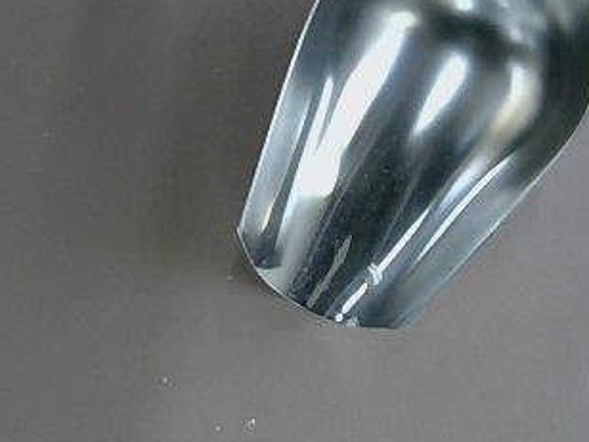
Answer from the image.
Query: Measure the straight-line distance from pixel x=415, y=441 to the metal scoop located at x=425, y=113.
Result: 119 millimetres.
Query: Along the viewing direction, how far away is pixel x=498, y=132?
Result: 310 millimetres.
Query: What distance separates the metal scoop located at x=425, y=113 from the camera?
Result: 311 millimetres.
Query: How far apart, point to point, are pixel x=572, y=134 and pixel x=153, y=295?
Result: 156 millimetres.
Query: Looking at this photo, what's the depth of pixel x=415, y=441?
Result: 324 millimetres.
